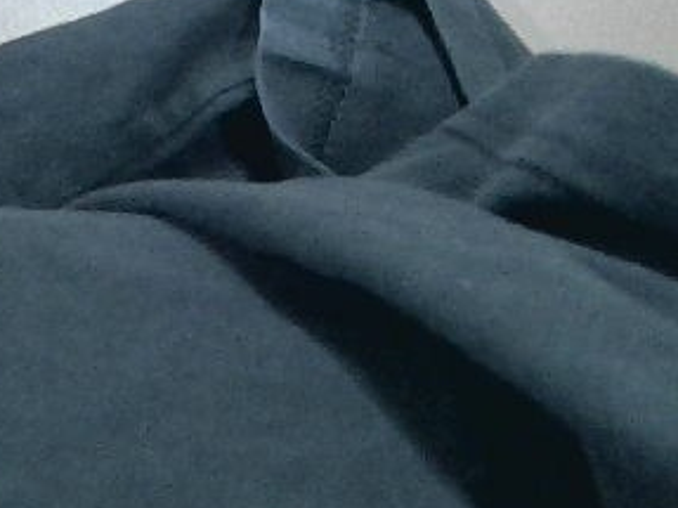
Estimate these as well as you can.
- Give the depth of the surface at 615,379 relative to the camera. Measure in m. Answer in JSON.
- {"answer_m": 0.142}
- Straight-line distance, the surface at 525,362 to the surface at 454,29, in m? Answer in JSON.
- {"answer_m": 0.129}
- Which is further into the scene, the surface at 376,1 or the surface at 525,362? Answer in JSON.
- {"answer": "surface at 376,1"}
